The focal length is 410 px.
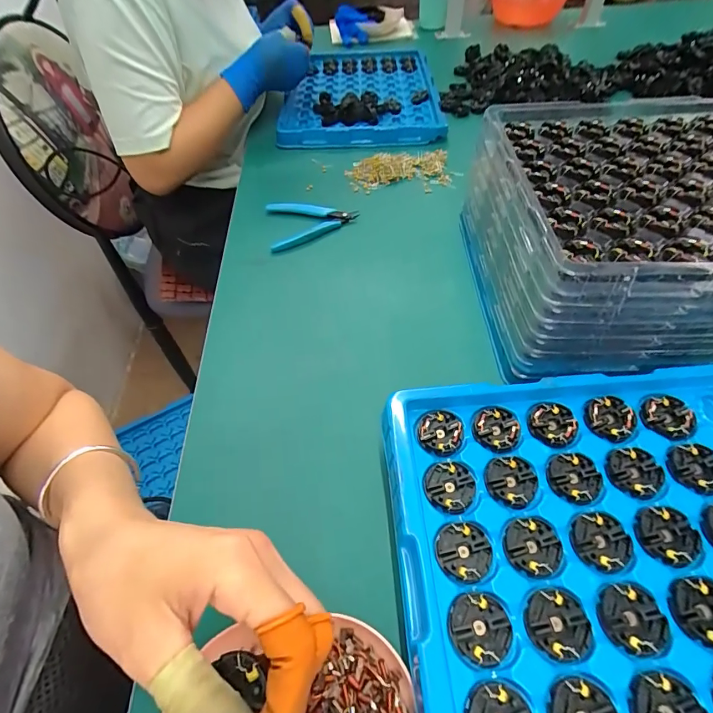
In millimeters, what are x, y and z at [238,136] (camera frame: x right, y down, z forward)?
(-198, -368, 680)

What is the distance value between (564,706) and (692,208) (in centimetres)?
35.4

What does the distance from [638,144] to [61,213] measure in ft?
2.843

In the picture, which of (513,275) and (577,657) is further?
(513,275)

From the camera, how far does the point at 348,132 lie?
605 mm

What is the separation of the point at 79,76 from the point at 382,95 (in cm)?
56.5

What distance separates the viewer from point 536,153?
0.381 meters

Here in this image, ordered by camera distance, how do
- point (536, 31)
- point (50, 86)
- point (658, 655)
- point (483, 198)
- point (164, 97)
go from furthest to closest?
point (536, 31), point (50, 86), point (164, 97), point (483, 198), point (658, 655)

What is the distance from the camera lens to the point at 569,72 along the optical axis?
0.693 metres

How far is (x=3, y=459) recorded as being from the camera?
294 millimetres

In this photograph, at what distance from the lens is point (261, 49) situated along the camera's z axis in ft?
1.820

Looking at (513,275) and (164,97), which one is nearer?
(513,275)

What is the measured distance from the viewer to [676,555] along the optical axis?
0.754 feet

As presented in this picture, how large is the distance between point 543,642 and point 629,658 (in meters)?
0.041

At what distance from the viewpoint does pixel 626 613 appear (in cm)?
21.6

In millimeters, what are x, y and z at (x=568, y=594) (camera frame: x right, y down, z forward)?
(114, 128, 220)

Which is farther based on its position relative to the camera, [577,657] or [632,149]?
[632,149]

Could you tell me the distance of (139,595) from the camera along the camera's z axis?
0.526 ft

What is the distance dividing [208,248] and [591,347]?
25.31 inches

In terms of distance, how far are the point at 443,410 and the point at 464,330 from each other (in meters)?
0.412

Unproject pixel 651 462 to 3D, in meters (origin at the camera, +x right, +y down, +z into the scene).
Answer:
(0.189, 0.068, 0.261)

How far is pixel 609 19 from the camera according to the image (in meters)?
0.965

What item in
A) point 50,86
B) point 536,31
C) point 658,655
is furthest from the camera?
point 536,31
